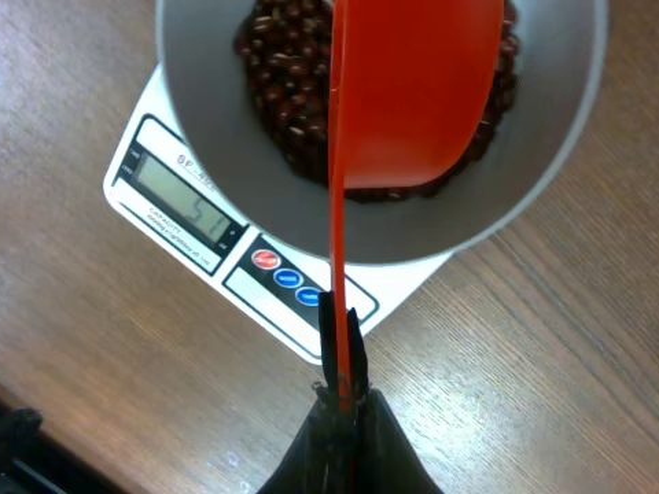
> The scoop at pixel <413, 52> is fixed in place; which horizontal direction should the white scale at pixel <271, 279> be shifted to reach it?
Right.
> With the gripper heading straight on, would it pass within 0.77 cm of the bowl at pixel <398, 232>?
No.
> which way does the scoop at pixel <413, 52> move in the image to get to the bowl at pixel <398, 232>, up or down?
Down.
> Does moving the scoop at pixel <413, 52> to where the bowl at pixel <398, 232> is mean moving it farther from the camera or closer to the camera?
Farther.
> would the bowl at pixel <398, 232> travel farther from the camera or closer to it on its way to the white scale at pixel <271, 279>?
Farther.
